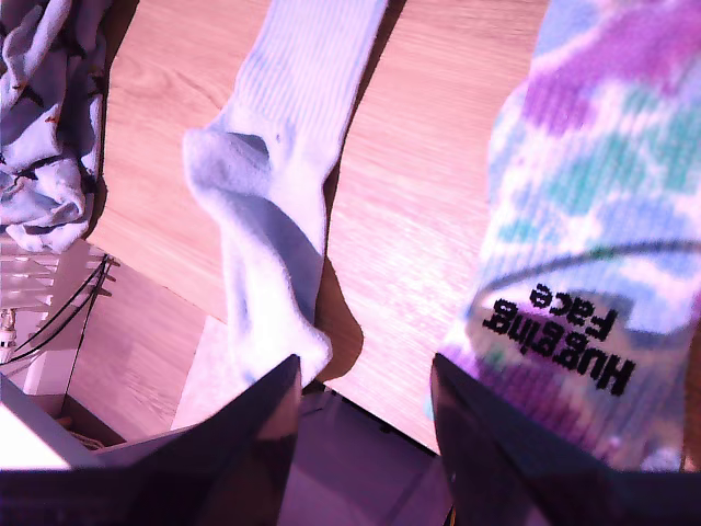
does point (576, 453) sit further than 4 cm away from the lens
yes
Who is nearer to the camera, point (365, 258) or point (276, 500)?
point (276, 500)
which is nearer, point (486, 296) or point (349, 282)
point (486, 296)
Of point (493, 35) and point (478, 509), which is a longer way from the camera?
point (493, 35)
